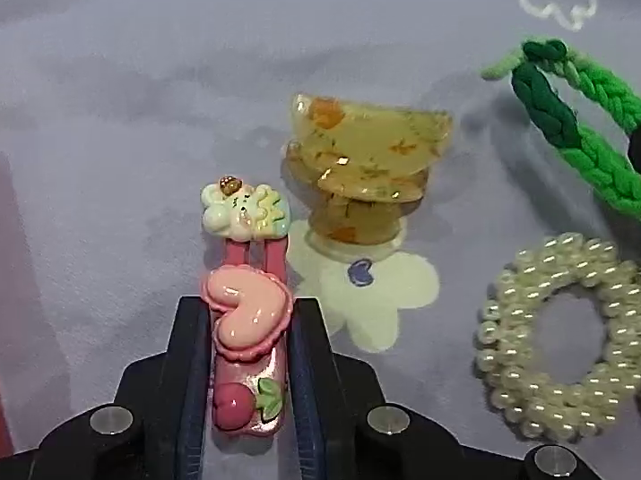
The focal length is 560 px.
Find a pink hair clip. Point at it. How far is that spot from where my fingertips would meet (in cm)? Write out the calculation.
Where the fingertips would meet: at (245, 320), depth: about 13.1 cm
Pink hair clip: at (249, 299), depth: about 11.7 cm
Forward = object depth - fingertip depth = 11.7 - 13.1 = -1.4 cm
Right of the fingertips: about 0.1 cm
Down from the fingertips: about -0.8 cm
Distance = sqrt(forward^2 + right^2 + down^2) = sqrt((-1.4)^2 + 0.1^2 + (-0.8)^2) = 1.6 cm
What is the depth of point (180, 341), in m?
0.10
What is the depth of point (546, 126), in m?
0.14
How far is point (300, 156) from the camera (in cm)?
15.3
